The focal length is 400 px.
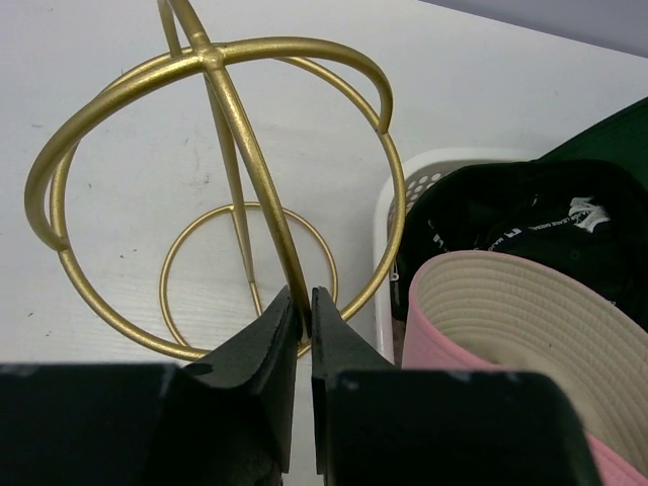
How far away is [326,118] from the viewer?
0.398 meters

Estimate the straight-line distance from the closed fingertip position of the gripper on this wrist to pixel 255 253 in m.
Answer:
0.200

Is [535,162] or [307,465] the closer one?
[535,162]

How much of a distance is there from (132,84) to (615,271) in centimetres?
35.1

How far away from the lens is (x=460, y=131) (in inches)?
16.67

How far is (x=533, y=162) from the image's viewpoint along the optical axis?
0.877 feet

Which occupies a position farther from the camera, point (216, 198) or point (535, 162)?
point (216, 198)

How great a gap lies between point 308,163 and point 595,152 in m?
0.229

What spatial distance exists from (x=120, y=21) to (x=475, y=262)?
0.402 meters

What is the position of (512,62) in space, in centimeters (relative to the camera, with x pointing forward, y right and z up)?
(47.0, 22.8, 22.1)

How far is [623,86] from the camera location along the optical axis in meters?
0.491

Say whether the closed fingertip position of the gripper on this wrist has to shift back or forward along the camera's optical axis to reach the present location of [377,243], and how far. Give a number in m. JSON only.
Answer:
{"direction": "forward", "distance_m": 0.122}

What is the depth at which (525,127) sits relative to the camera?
1.451 feet

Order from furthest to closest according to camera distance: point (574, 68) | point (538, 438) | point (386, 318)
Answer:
point (574, 68) → point (386, 318) → point (538, 438)

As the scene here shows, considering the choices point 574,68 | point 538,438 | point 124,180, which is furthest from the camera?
point 574,68

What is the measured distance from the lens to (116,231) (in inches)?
12.87

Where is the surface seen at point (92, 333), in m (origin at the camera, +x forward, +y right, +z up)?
(0.301, -0.175, -0.066)

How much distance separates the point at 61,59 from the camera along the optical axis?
1.199 ft

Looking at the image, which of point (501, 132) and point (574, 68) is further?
point (574, 68)

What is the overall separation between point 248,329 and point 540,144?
44.9 centimetres

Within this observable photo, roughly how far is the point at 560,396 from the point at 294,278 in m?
0.097

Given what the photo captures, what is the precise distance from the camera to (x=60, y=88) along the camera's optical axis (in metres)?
0.357

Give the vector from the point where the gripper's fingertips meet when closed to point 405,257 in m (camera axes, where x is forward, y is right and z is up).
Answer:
(0.126, 0.063, 0.010)

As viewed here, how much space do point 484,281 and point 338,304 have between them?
12.5cm

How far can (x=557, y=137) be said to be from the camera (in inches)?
17.56

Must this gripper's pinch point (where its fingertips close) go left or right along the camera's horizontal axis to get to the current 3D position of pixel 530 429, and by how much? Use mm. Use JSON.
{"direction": "right", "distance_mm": 21}

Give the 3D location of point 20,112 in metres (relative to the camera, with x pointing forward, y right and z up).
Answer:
(0.343, -0.263, 0.117)
